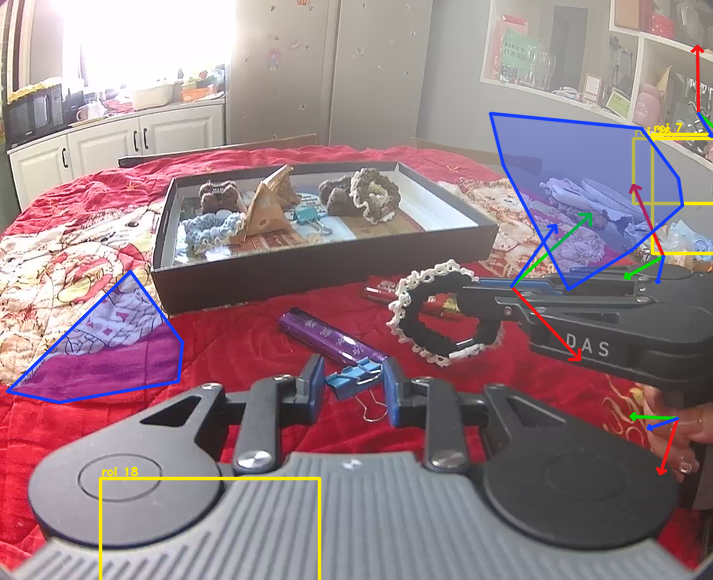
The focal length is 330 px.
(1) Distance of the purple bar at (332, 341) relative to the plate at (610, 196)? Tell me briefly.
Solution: Approximately 33 inches.
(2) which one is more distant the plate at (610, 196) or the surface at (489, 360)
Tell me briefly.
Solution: The plate at (610, 196) is the farther one.
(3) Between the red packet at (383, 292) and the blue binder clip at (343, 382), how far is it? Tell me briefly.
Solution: Approximately 5 inches.
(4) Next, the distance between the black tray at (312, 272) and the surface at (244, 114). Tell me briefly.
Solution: Estimated: 49 inches.
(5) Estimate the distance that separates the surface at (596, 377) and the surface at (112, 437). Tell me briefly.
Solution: The distance is about 11 inches.
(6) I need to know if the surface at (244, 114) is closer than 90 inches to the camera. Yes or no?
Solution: yes
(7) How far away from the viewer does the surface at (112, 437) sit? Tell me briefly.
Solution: The camera is 2 inches from the surface at (112, 437).
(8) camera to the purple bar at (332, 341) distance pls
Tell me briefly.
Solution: Maybe 8 inches.
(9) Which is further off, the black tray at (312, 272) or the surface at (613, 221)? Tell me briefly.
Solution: The surface at (613, 221) sits farther back.
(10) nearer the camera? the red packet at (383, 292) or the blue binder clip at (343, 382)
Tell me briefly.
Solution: The blue binder clip.
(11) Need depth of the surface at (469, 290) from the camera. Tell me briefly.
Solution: About 7 inches from the camera.
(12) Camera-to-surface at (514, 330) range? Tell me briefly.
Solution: The depth is 10 inches.
